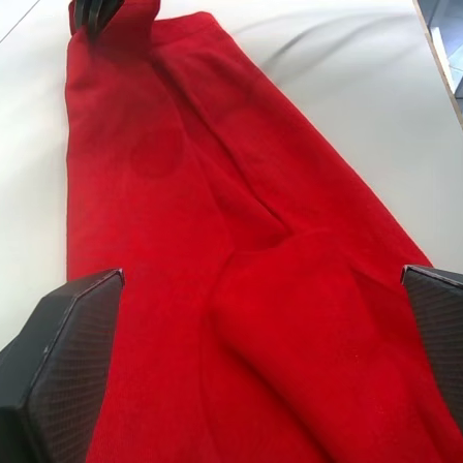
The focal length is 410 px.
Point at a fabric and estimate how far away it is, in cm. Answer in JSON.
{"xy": [270, 374], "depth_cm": 16.8}
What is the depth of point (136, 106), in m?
0.299
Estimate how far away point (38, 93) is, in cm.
34.2
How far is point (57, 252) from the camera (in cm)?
23.5
